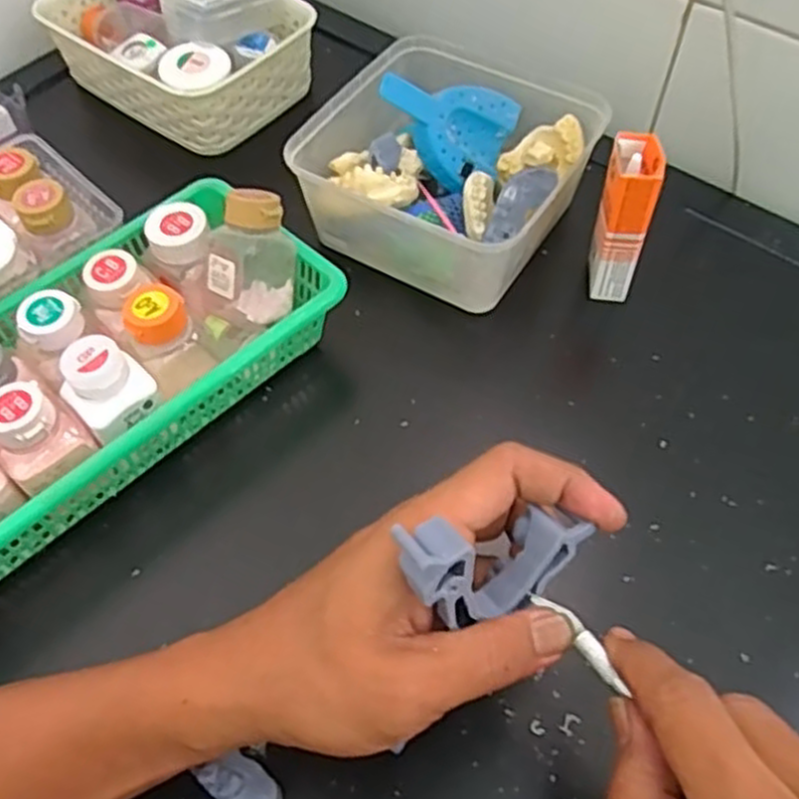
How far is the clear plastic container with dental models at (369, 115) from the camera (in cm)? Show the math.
Edges: (314, 113), (556, 225)
Physical size ≈ 17.8 cm
Apparent size = √((556 - 314)² + (225 - 113)²) = 267 px
Focal length ≈ 760 px
Distance from the camera = focal length × physical size / apparent size = 760 × 17.8 / 267 = 50.7 cm
